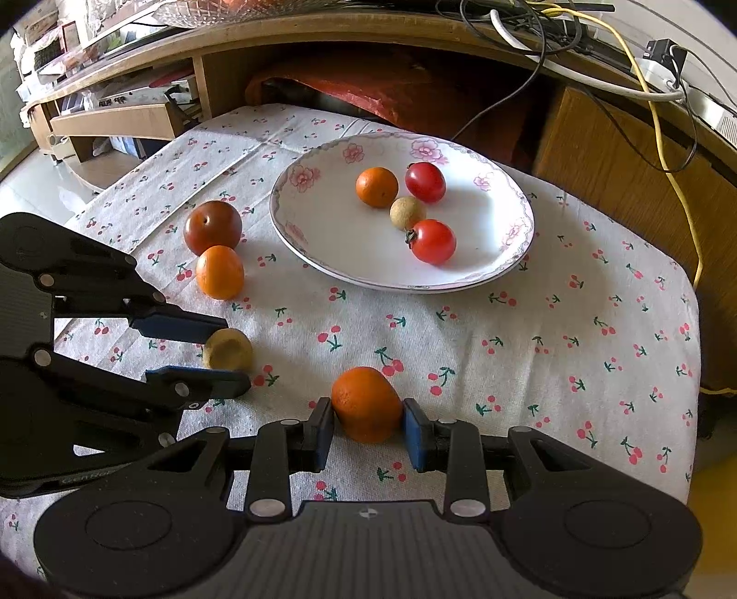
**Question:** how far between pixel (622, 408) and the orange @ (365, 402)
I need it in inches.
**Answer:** 6.2 inches

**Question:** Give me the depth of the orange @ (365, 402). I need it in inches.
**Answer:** 5.3 inches

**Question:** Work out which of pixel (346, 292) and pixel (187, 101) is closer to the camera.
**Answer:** pixel (346, 292)

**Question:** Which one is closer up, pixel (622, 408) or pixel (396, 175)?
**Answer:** pixel (622, 408)

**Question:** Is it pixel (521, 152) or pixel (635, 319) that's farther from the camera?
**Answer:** pixel (521, 152)

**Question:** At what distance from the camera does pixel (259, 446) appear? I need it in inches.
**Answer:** 3.3 inches

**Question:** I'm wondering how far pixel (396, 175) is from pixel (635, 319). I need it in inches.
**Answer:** 8.9 inches

